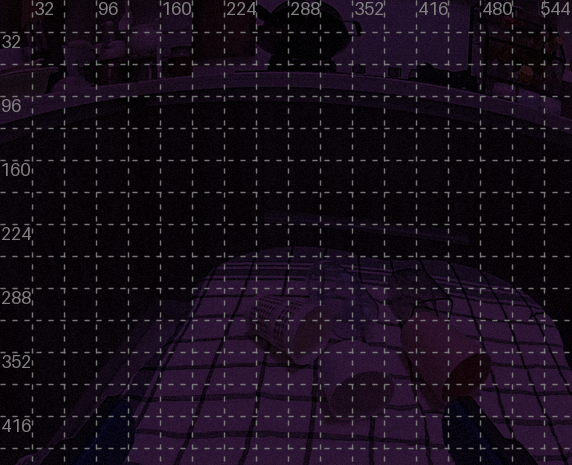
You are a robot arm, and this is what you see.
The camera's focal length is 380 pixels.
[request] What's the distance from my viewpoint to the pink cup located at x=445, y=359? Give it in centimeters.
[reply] The pink cup located at x=445, y=359 sits about 35.0 cm away.
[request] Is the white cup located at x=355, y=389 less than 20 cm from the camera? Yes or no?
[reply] No
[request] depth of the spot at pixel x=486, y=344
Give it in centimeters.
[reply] That's 45.6 cm.
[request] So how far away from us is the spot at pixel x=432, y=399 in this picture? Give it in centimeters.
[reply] It's roughly 36.8 cm from the lens.
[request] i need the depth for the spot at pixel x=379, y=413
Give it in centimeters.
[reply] Its depth is about 35.2 cm.
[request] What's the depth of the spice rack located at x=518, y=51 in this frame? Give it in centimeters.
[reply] Maybe 106.9 cm.
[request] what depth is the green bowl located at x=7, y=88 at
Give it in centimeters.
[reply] Roughly 76.7 cm from the viewpoint.
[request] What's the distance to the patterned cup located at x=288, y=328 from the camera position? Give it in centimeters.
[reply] About 40.3 cm from the camera.
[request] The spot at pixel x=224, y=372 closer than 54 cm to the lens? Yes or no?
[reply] Yes
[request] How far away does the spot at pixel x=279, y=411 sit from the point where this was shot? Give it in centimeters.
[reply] It's roughly 35.5 cm from the lens.
